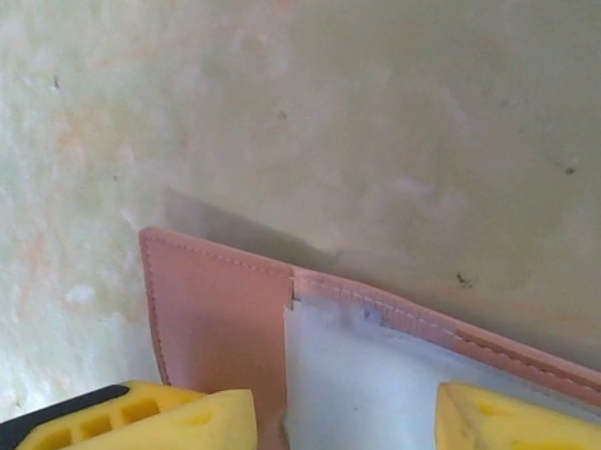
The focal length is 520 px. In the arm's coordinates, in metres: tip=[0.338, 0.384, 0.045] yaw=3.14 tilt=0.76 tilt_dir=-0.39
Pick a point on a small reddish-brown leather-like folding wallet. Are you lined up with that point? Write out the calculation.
Small reddish-brown leather-like folding wallet: pixel (219, 299)
Spot straight below the gripper: (422, 359)
Error right in the image ≈ -0.070 m
Error up in the image ≈ -0.001 m
Image right, in the arm's axes = (cos(yaw), sin(yaw)) = (cos(3.14), sin(3.14)) = (-1.000, 0.002)
Image up, in the arm's axes = (-sin(yaw), cos(yaw)) = (-0.002, -1.000)
Move = error right × image right + error up × image up = -0.070 × (-1.000, 0.002) + (-0.001) × (-0.002, -1.000) = (0.070, 0.001) m
Target = tip + move = (0.338, 0.384) + (0.070, 0.001) = (0.408, 0.385) m
Distance to move = √(0.070² + 0.001²) = 0.070 m
Lined up (within 0.02 m)? 0.070 ≥ 0.02, so no
